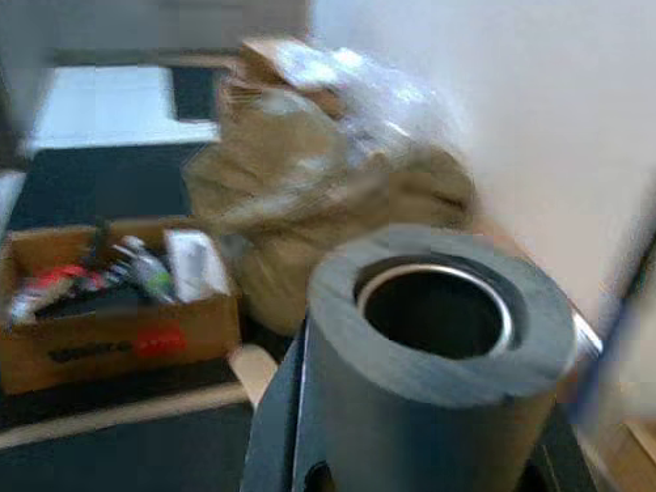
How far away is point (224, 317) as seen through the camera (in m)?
1.117

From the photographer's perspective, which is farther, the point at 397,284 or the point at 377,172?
the point at 377,172

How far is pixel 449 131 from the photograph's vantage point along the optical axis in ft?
3.948

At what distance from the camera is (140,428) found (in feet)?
3.381

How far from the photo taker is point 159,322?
1.058 meters

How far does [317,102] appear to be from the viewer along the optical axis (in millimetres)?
1388

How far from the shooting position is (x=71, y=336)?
3.379 feet

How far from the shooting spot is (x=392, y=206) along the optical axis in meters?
1.083

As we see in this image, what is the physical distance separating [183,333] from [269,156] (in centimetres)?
40.7

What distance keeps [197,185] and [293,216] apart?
0.891ft

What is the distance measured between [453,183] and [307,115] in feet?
1.164

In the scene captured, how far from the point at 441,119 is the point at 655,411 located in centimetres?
73.4

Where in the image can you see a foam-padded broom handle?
(432, 353)

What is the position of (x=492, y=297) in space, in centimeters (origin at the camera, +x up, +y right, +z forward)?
(-0.6, 2.1, 6.5)

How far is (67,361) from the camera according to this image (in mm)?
1065

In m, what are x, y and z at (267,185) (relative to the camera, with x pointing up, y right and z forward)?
(0.130, -0.126, 1.115)

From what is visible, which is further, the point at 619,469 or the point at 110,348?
the point at 110,348

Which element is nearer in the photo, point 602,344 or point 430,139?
point 602,344
